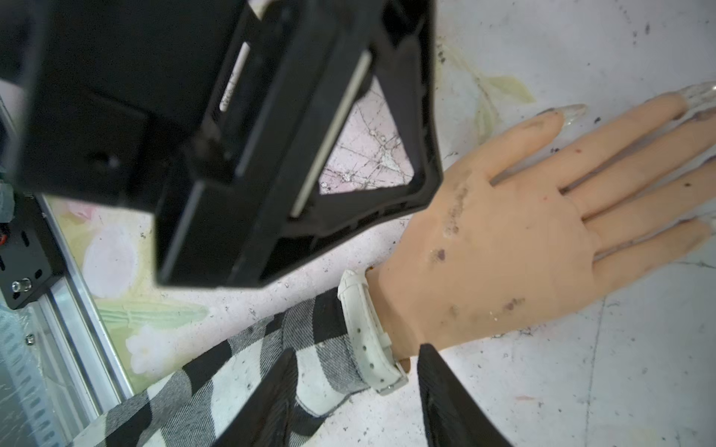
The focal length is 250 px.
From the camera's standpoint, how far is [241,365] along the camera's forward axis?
0.443ft

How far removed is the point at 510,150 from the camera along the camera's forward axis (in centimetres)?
12.4

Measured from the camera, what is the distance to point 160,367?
0.214 metres

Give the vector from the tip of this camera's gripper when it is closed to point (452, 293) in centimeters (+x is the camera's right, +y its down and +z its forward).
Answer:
(4.5, -1.8, 2.3)

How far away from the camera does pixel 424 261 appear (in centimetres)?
12.0

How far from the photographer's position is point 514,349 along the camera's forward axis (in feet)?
0.500

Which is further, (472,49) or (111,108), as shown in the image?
(472,49)

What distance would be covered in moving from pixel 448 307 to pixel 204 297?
18.7 centimetres

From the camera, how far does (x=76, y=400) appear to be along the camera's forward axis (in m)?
0.235

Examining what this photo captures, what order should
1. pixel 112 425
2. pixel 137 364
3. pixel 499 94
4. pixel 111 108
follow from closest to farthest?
1. pixel 111 108
2. pixel 499 94
3. pixel 112 425
4. pixel 137 364

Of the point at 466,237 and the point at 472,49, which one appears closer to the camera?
the point at 466,237

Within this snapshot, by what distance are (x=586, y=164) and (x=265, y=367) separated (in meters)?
0.189

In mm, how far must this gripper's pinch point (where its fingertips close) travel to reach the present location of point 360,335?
17

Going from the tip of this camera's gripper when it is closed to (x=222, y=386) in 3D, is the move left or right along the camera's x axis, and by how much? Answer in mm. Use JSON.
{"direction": "left", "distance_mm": 73}

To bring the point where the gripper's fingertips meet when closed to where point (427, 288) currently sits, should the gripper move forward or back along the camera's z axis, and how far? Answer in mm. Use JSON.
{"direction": "forward", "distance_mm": 24}

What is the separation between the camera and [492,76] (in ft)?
0.504

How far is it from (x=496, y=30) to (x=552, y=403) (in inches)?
8.33

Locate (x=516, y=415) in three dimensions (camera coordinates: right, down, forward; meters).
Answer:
(0.099, 0.112, 0.152)

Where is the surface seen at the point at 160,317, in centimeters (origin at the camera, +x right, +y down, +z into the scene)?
(-16.6, 7.9, 21.3)

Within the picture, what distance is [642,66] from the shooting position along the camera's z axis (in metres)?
0.137

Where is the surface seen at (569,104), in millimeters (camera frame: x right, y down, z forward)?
(124, -62, 144)

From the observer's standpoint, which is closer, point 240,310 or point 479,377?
point 479,377

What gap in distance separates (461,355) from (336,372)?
0.284 feet

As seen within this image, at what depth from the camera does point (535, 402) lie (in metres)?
0.150

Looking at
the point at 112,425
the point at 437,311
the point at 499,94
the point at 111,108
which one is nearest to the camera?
the point at 111,108

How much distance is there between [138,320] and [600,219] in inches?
13.20

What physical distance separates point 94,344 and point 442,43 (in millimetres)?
371
